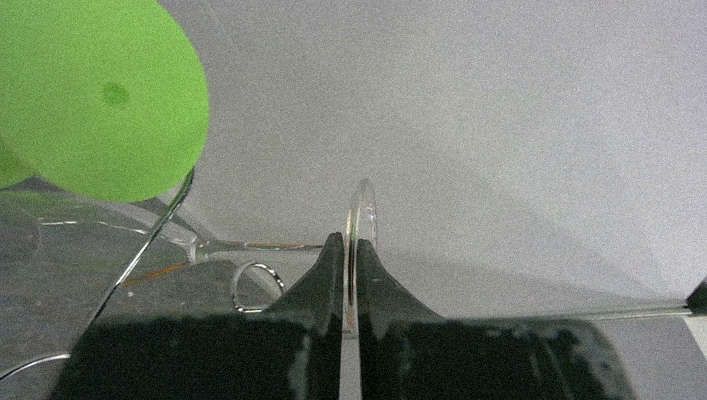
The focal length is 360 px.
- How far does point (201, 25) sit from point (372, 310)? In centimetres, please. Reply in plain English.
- Estimated: 41.4 cm.
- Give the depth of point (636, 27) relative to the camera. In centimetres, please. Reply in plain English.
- Point (636, 27) sits about 37.7 cm away.
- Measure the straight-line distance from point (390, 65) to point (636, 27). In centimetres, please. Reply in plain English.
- Roughly 26.1 cm.
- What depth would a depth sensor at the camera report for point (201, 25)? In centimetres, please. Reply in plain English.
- Somewhere near 38.7 cm.
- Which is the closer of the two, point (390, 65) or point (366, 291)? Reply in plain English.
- Going with point (366, 291).
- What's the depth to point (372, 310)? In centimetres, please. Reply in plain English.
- Estimated at 7.8 cm.
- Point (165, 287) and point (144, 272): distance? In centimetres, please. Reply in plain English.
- Around 4.5 cm, point to point.
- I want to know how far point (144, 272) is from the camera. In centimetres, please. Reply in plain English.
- The depth is 51.4 cm.
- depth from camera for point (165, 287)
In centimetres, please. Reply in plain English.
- It's about 54.6 cm away.
